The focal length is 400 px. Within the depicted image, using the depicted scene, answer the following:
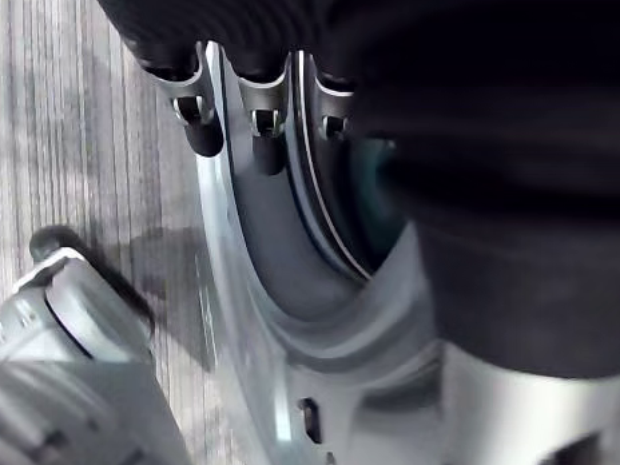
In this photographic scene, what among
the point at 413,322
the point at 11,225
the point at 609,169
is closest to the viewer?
the point at 609,169

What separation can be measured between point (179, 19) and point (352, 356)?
0.380 ft

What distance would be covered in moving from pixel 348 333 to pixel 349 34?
0.113 metres

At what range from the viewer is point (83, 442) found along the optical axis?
0.134 meters

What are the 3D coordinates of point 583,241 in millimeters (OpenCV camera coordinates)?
(32, 1, 45)

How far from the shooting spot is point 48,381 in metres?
0.141

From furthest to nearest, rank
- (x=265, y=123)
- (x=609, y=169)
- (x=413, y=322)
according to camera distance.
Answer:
(x=265, y=123), (x=413, y=322), (x=609, y=169)

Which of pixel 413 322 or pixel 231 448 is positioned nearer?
pixel 413 322

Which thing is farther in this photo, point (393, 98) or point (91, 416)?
point (91, 416)

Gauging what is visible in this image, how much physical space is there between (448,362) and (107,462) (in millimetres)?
122

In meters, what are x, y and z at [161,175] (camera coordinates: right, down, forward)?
(-0.196, -0.075, 0.555)

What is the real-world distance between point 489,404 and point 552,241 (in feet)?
0.088

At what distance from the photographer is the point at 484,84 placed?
4.9 cm

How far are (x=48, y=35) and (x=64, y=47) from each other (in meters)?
0.021

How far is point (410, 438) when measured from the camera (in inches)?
4.38

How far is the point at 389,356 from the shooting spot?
12.8 cm

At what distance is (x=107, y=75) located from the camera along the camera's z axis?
0.538 m

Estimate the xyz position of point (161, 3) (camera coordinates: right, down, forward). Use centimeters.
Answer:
(-2.9, -4.6, 8.3)

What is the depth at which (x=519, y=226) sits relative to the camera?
49mm

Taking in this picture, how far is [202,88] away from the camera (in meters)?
0.141

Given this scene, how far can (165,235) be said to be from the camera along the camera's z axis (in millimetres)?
558

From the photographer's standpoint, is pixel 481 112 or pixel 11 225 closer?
pixel 481 112

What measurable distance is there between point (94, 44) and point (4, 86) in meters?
0.113
